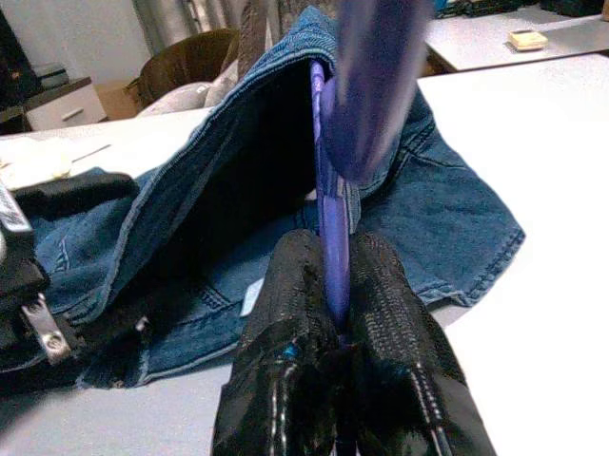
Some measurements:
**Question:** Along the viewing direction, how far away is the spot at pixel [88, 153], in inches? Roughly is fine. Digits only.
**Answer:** 25

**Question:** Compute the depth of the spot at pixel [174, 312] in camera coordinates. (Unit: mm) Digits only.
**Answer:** 253

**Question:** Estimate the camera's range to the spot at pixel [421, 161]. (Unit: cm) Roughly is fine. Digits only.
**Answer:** 33

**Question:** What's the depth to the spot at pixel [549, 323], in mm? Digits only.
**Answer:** 212

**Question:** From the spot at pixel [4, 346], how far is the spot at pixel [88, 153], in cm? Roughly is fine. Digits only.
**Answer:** 51

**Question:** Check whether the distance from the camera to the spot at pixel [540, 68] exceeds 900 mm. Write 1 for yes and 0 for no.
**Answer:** 0

